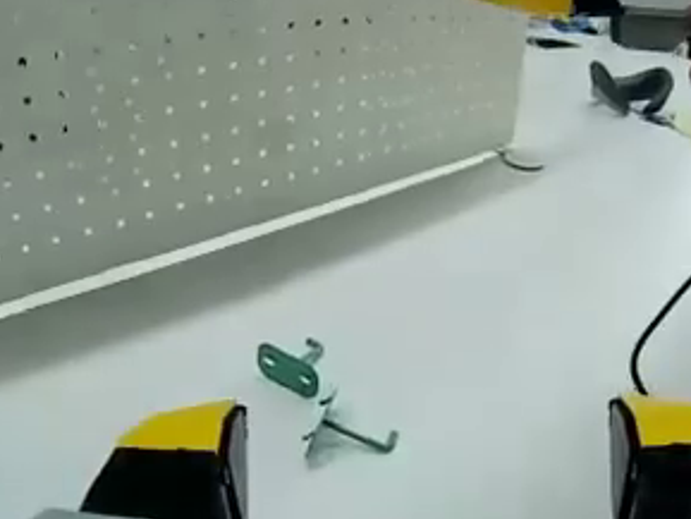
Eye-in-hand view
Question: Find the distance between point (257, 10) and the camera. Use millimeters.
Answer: around 341 mm

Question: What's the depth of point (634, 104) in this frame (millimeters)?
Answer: around 821 mm

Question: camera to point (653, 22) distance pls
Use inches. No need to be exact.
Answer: around 6 in

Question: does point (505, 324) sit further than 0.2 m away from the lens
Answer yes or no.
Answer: yes

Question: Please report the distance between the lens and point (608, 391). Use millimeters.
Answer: around 285 mm

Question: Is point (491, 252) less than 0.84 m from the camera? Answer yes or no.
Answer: yes

